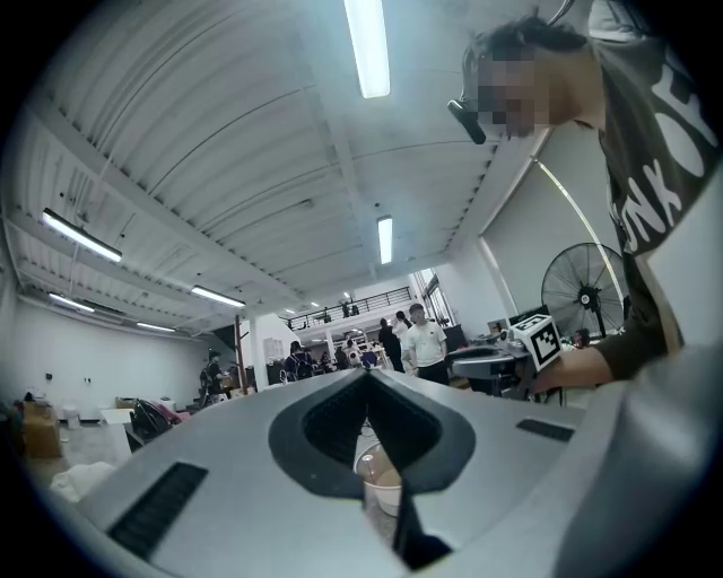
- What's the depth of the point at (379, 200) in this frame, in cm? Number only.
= 205.3
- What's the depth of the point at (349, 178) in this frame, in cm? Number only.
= 153.5
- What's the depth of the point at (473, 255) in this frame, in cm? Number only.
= 304.1
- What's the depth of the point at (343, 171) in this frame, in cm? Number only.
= 143.3
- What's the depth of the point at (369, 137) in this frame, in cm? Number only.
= 125.8
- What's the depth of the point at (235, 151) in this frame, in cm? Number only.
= 100.4
